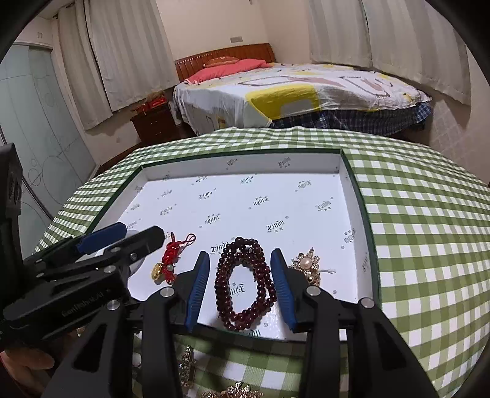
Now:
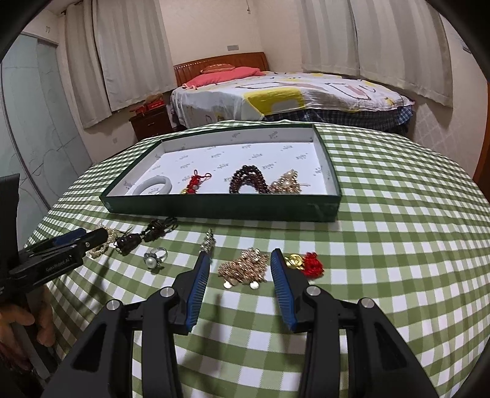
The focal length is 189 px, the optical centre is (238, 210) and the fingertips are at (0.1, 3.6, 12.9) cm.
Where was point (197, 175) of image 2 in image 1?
[175, 242]
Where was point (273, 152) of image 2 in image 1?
[284, 193]
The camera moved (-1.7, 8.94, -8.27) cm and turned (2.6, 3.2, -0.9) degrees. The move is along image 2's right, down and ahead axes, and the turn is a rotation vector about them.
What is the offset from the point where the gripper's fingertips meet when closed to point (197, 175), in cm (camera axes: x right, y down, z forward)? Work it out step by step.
In image 1: (175, 242)
Lens distortion: small
Without the rotation = (175, 242) rotated by (-2.6, -3.2, 0.9) degrees = (162, 251)
Shift in y = 251 - 175 = 76 px
Pixels from centre = 251 - 210 = 41 px
Depth = (focal length * move down - pixels from centre * move ahead) / shift = (189 * 8.94 - 41 * (-8.27)) / 76 = (1689.66 - (-339.07)) / 76 = 2028.73 / 76 = 26.7 cm
Right of the camera ~ -6.0 cm
Down from the camera ~ -5.0 cm
From the fingertips = (right, down, depth) - fingertips = (-6.0, -5.0, 26.7) - (0.1, 3.6, 12.9) = (-6.1, -8.6, 13.8) cm
Between the fingers? no
